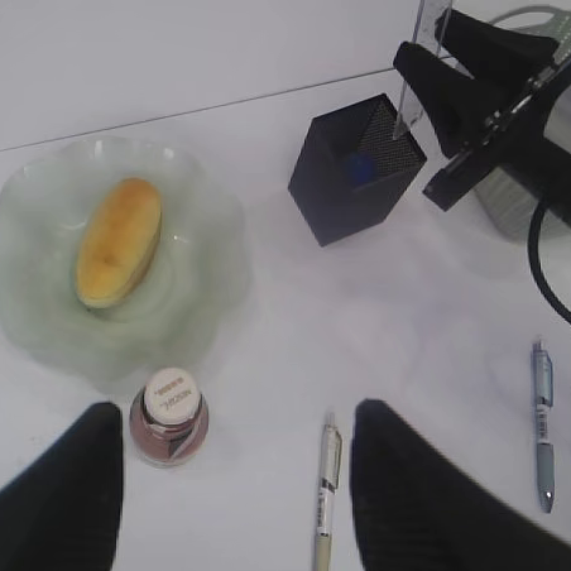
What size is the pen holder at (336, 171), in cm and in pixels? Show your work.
Real size ≈ 12.2 cm
Edge pixels: (294, 199), (410, 135)
Size in the image = √((410 − 294)² + (199 − 135)²) = 132 px
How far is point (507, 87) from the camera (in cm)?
37.4
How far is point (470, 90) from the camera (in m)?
0.375
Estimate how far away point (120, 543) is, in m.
0.475
